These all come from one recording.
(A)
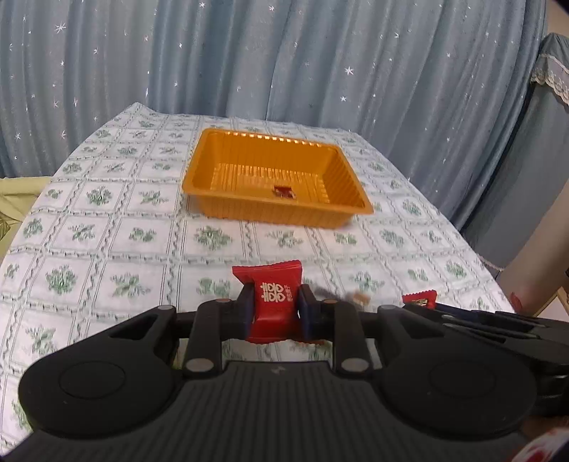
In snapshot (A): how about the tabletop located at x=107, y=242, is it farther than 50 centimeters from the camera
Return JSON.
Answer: {"answer": false}
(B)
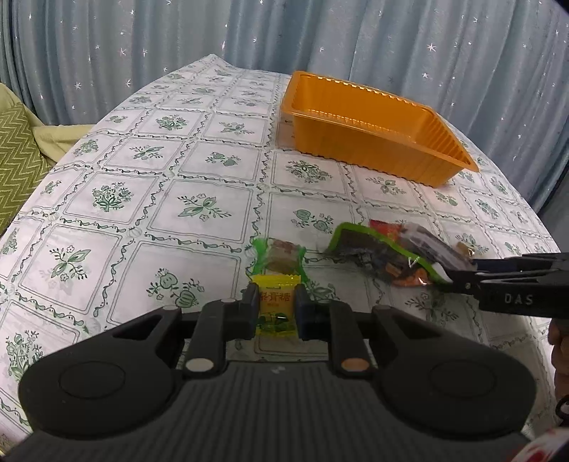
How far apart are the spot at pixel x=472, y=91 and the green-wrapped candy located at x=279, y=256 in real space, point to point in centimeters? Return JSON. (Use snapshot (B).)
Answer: {"answer_cm": 105.2}
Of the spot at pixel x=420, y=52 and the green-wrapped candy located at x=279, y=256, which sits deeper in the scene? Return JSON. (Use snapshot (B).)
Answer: {"answer": "spot at pixel x=420, y=52"}
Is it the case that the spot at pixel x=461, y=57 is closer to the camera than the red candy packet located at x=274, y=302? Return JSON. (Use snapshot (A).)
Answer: {"answer": false}
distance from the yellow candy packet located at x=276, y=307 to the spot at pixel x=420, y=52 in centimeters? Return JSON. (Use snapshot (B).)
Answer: {"answer_cm": 89.5}
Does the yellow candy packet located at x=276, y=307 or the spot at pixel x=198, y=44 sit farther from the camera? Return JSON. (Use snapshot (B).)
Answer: {"answer": "spot at pixel x=198, y=44"}
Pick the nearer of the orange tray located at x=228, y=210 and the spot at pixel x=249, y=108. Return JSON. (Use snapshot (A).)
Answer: {"answer": "orange tray located at x=228, y=210"}
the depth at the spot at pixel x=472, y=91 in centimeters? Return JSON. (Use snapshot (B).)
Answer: {"answer_cm": 71.0}
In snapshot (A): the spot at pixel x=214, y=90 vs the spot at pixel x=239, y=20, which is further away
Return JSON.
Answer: {"answer": "spot at pixel x=214, y=90"}
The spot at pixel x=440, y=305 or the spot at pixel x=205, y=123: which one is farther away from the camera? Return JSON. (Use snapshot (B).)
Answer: {"answer": "spot at pixel x=205, y=123"}
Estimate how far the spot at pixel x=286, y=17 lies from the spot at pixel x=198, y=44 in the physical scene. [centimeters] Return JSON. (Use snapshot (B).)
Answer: {"answer_cm": 28.3}
